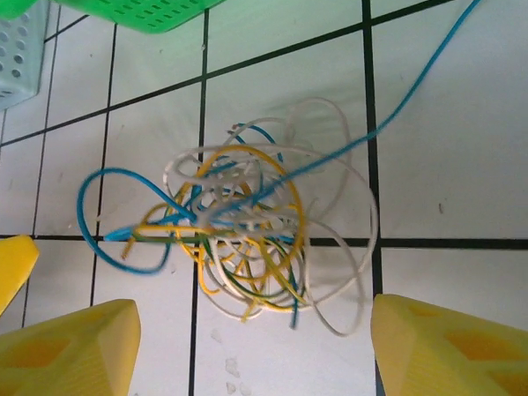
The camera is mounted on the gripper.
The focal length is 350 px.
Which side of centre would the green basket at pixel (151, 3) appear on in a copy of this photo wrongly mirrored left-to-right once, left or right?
Right
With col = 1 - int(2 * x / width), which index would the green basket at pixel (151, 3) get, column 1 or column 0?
Column 1
